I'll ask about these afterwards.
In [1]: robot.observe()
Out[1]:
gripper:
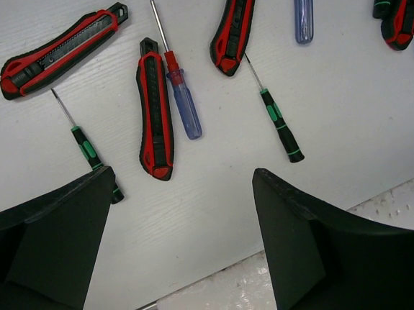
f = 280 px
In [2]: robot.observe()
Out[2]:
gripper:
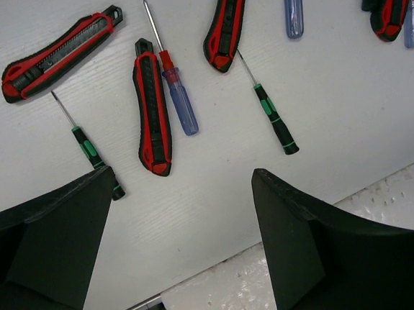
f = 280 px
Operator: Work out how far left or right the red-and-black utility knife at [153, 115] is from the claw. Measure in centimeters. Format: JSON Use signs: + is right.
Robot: {"right_cm": -4.1}
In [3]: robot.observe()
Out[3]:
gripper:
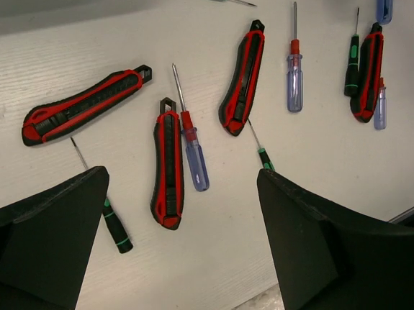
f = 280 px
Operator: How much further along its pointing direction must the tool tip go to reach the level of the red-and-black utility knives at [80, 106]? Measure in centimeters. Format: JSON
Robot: {"result_cm": 14.4}
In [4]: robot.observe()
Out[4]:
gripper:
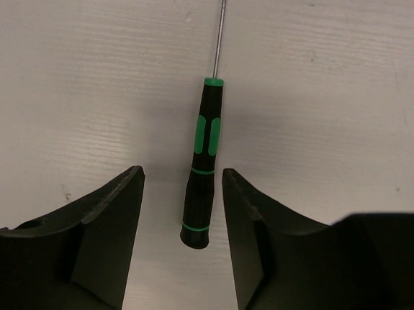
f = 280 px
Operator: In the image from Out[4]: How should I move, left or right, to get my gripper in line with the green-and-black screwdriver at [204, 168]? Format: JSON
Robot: {"result": "right"}
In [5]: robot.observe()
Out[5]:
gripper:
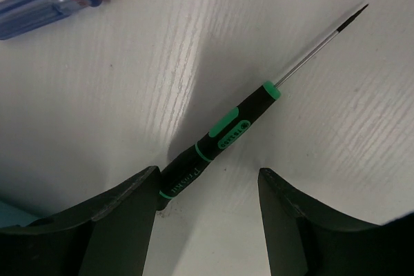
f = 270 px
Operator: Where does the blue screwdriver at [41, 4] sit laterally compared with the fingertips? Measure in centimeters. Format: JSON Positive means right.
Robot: {"right_cm": -7.5}
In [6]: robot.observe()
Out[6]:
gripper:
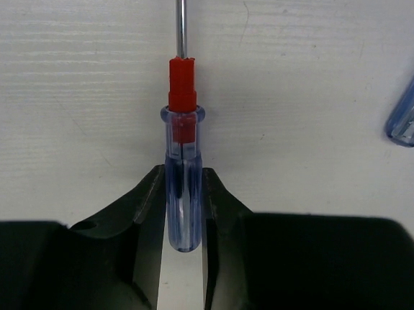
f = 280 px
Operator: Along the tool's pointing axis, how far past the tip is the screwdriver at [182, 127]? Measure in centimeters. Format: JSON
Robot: {"result_cm": 0.5}
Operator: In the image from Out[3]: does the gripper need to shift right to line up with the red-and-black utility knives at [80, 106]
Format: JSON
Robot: {"result": false}
